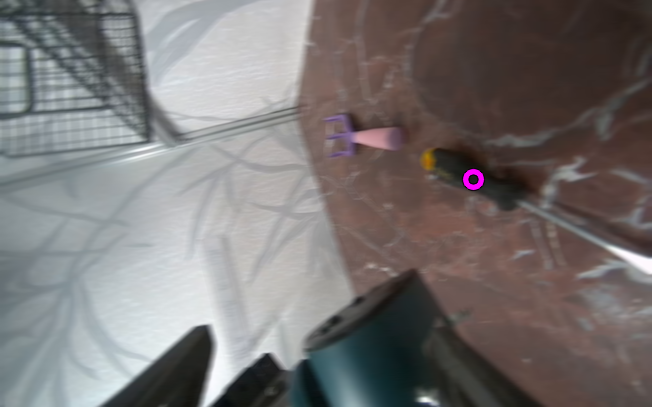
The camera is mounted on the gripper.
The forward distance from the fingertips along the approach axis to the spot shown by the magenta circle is 11.6 centimeters.
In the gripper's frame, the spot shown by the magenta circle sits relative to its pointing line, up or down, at 2.1 centimeters up.
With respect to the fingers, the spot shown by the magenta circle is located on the right.
